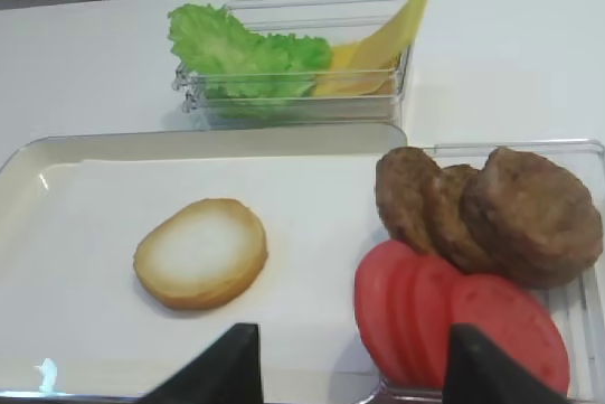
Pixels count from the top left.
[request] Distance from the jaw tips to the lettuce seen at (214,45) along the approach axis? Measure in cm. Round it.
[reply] 42 cm
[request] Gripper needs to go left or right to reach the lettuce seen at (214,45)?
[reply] left
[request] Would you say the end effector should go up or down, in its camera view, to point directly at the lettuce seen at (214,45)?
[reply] up
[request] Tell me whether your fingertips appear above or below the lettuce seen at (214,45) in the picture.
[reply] below
